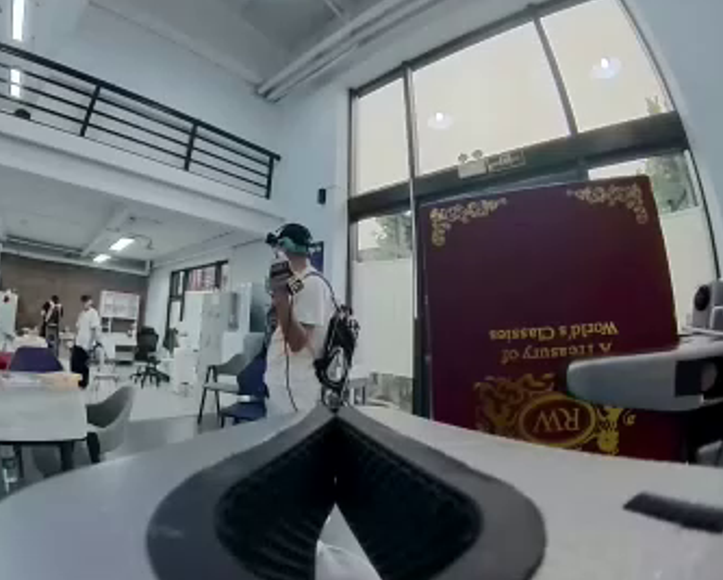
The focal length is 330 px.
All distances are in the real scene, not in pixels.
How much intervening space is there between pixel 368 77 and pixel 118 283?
7.186 m

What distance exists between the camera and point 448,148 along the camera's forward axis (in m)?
3.364

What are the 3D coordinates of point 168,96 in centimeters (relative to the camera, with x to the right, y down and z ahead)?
(-244.9, -244.6, 331.3)

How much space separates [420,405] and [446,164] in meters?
2.545

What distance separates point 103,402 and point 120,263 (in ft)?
22.123

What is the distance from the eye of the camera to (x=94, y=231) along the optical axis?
4691mm

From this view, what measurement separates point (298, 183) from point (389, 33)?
2336mm

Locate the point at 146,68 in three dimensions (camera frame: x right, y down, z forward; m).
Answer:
(-2.692, -2.772, 3.053)

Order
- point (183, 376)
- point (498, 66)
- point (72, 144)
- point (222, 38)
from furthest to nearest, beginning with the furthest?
point (183, 376) > point (222, 38) > point (498, 66) > point (72, 144)

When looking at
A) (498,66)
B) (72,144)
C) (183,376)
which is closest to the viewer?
(72,144)

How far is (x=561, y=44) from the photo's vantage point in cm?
257.5

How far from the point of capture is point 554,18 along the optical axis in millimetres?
2590

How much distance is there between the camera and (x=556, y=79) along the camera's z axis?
8.482 ft

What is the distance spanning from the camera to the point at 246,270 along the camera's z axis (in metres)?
4.908

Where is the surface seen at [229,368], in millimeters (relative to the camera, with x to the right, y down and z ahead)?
(-1507, 932, 3592)

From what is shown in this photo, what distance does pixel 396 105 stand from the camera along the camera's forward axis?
12.654 ft

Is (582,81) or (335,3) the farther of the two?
(335,3)

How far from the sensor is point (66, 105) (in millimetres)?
2341

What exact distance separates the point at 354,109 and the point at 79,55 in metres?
3.664

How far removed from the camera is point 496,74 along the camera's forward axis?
9.974 ft

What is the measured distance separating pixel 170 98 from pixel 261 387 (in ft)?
12.117

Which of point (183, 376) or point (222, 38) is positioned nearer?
point (222, 38)
